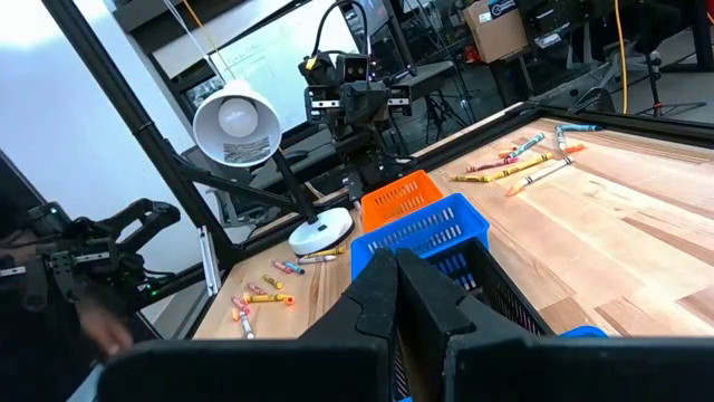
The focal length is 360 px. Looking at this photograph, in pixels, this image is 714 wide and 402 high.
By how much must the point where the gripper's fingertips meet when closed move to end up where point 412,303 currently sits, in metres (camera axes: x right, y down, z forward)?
(0.000, 0.004, -0.029)

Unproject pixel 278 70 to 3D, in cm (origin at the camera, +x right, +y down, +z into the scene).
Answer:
(-74.5, -113.3, 314.2)

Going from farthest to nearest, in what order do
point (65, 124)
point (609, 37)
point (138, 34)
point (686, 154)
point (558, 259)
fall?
1. point (138, 34)
2. point (609, 37)
3. point (65, 124)
4. point (686, 154)
5. point (558, 259)

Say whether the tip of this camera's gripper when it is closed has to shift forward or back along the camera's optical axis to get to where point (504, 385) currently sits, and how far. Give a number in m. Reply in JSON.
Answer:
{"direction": "back", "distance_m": 0.068}

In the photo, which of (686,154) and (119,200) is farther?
(119,200)

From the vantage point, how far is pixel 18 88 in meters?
2.261

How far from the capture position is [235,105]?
0.542 m

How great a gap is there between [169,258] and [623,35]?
4.060m

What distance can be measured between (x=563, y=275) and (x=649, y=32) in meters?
3.096

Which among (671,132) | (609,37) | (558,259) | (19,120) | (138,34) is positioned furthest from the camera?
(138,34)

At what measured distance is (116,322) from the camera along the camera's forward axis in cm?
76.1

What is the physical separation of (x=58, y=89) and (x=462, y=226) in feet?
10.303

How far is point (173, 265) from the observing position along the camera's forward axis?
10.914 ft

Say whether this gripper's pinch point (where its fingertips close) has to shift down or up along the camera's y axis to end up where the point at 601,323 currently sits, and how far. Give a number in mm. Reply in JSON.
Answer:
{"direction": "down", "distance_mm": 75}

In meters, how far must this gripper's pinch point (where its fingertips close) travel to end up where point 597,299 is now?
0.268

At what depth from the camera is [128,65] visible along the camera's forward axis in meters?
3.186

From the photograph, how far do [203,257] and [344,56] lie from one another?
0.485 m

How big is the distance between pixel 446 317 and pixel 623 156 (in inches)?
20.45

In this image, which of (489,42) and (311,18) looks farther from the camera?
(311,18)

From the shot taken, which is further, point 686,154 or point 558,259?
point 686,154

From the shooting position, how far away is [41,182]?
220.6cm

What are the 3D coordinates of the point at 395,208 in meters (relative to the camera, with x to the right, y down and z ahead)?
(0.054, 0.012, 0.618)

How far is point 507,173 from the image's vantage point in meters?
0.575

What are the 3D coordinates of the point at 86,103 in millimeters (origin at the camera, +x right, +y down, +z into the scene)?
(-2054, -723, 2649)

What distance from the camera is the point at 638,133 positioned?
0.499 metres

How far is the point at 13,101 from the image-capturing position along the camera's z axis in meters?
2.211

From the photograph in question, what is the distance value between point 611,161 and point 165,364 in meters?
0.559
